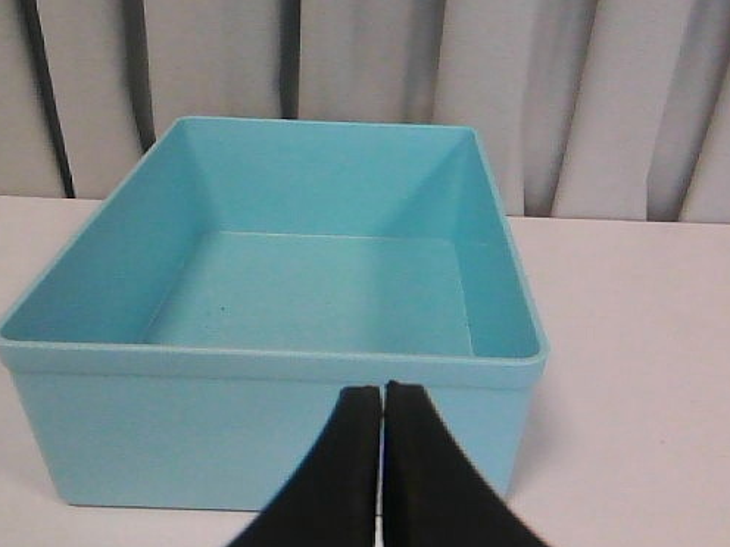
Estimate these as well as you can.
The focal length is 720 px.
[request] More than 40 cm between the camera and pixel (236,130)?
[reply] Yes.
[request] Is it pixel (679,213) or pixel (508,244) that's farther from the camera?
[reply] pixel (679,213)
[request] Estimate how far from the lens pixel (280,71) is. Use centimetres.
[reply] 61.2
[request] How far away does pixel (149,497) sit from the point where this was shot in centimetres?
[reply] 35.4
